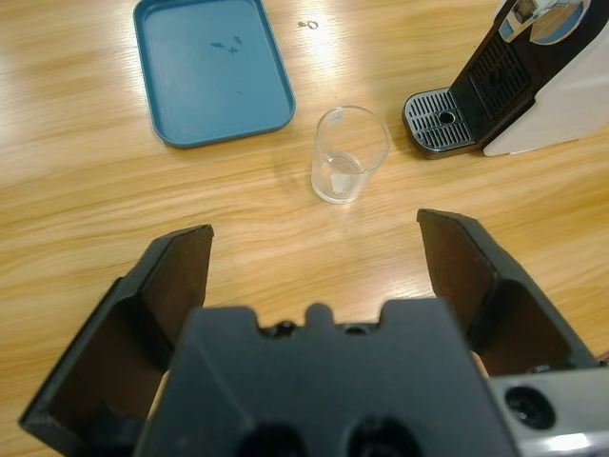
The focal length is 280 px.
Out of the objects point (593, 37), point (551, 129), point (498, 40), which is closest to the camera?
point (593, 37)

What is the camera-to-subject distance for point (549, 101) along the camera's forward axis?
266 millimetres

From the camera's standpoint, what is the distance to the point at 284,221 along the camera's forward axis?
1.070 ft

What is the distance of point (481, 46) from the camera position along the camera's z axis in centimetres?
29.8

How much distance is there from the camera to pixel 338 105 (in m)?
0.369

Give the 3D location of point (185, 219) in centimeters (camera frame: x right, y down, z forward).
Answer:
(-14.1, -3.1, 31.6)

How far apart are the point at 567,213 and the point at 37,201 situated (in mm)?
637

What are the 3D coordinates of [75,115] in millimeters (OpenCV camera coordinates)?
(-281, -157, 332)

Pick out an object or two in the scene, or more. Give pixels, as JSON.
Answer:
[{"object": "empty glass", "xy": [349, 153]}]

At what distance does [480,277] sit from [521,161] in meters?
0.394

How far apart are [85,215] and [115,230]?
0.039 m

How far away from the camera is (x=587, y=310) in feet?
1.094

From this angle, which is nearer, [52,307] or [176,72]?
[52,307]

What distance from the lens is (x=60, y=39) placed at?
1.165 ft

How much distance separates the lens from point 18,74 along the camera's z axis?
1.109 ft

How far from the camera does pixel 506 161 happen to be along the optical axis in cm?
37.2

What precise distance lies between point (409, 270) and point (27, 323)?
1.329 ft

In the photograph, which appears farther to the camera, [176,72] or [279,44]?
[279,44]
